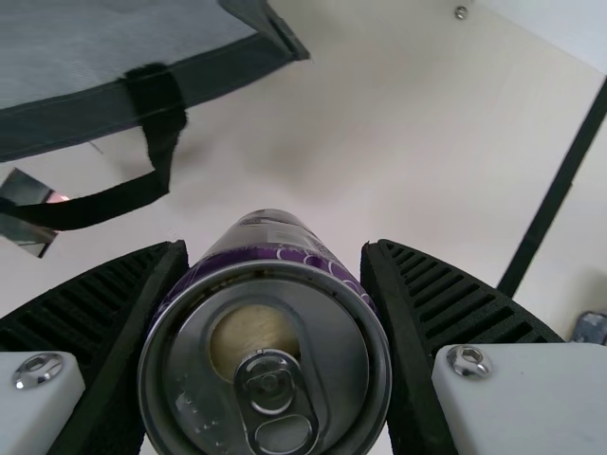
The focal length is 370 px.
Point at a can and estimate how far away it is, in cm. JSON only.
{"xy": [264, 360], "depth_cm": 7.6}
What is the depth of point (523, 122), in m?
0.366
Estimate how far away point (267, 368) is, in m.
0.076
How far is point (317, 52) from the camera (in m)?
0.363
